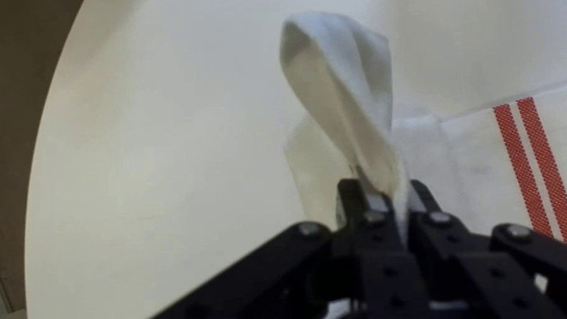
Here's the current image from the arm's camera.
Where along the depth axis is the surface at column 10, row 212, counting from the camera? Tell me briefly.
Roughly 63.4 inches.
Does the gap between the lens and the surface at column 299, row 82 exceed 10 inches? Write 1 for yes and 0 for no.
0
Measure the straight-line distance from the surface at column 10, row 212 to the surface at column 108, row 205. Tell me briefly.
About 55.3 inches, straight-line.
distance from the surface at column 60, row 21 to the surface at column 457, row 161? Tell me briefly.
Around 61.6 inches.
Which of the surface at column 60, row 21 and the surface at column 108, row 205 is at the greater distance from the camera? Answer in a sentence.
The more distant is the surface at column 60, row 21.
